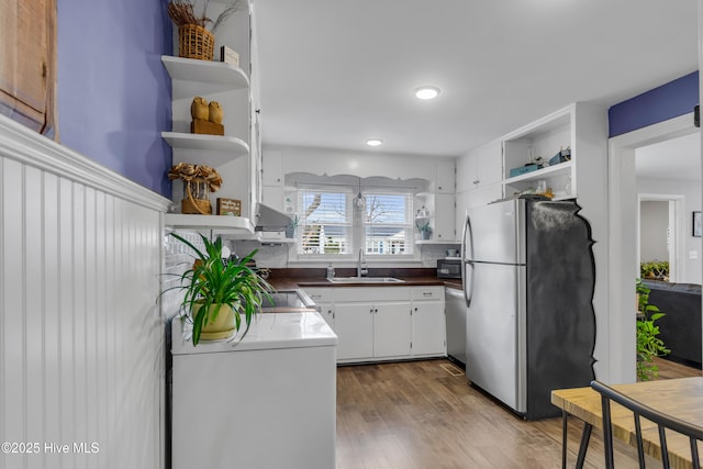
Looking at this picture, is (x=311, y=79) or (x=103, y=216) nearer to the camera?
(x=103, y=216)

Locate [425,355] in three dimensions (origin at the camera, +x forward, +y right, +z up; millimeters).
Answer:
(3959, 793, -1292)

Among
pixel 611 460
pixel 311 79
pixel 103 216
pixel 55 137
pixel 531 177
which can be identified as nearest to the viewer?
pixel 55 137

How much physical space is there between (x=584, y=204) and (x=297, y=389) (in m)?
2.53

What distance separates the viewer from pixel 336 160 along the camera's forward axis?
4.21 m

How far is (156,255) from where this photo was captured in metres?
1.36

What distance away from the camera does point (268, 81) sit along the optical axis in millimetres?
2506

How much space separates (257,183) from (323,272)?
6.11ft

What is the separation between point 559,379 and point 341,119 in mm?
2676

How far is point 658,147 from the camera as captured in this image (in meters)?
4.16

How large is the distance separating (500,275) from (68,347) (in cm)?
272

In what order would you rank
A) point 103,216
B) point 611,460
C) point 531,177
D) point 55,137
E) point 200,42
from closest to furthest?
point 55,137
point 103,216
point 611,460
point 200,42
point 531,177

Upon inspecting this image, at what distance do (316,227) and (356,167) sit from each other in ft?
2.78

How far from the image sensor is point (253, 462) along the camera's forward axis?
1.48 meters

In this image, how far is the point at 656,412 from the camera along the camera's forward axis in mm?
901

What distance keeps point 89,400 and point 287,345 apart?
0.80m

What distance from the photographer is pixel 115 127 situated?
1.02 m

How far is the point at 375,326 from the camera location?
151 inches

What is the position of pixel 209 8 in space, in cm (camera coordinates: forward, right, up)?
(157, -60, 96)

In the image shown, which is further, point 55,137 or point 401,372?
point 401,372

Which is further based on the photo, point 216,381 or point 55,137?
point 216,381

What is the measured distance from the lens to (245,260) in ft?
5.12

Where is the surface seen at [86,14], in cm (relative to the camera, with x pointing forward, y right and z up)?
(82, -59, 49)
